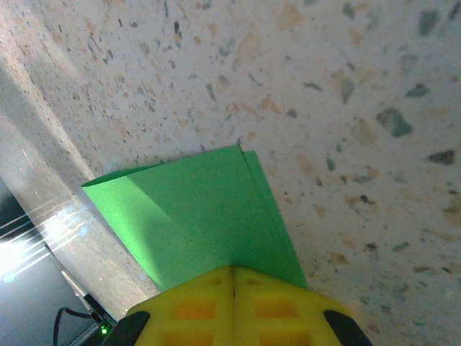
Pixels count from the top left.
- range to the green sheet at x=196, y=214 from gripper tips: 1 inch
